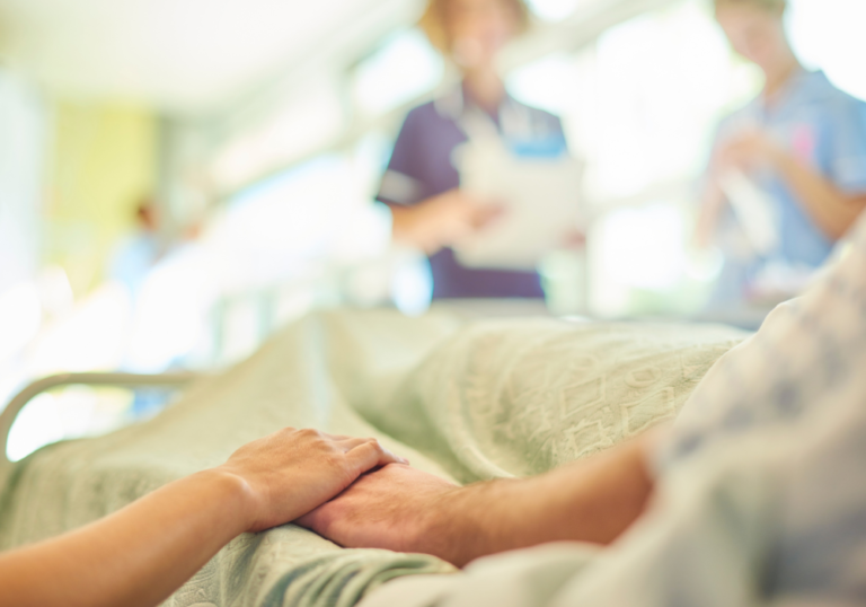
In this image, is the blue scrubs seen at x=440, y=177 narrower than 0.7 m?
Yes.
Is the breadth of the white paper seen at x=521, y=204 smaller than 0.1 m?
No.
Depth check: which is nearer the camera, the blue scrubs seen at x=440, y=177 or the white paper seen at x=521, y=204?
The white paper is nearer.
